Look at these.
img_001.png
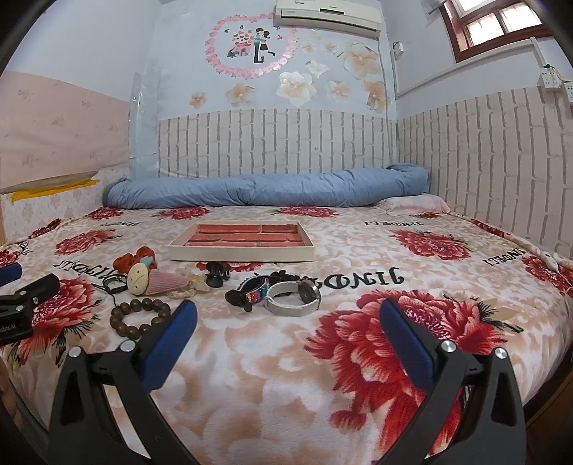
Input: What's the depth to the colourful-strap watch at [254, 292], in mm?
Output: 303 mm
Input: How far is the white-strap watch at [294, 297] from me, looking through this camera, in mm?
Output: 333 mm
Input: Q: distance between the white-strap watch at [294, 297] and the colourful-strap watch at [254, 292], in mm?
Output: 66 mm
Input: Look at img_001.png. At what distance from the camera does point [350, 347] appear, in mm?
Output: 211 mm
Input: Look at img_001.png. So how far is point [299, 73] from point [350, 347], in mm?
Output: 1663 mm
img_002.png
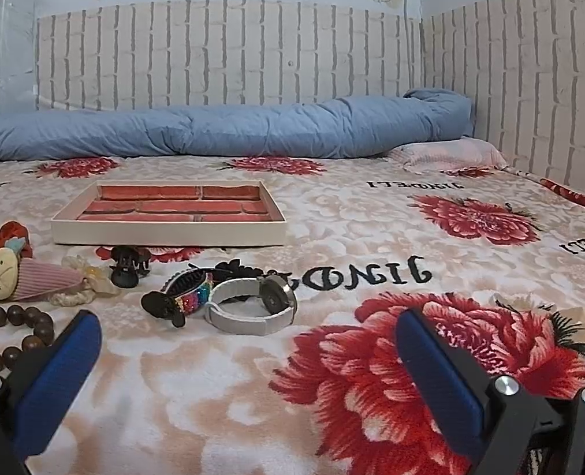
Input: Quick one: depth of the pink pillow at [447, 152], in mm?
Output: 1046 mm
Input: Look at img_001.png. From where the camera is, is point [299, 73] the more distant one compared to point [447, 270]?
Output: yes
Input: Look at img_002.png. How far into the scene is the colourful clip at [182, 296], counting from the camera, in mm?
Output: 295 mm
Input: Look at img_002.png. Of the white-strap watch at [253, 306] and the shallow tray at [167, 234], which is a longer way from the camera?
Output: the shallow tray
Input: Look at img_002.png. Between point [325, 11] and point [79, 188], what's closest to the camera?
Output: point [79, 188]
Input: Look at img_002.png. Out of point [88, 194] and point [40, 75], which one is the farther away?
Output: point [40, 75]
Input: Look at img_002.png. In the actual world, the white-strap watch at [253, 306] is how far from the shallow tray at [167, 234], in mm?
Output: 177 mm
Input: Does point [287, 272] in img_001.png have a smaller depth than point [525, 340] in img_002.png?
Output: no
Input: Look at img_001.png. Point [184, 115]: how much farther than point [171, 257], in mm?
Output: 865 mm
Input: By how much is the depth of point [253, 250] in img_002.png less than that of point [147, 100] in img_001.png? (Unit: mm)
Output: 760 mm
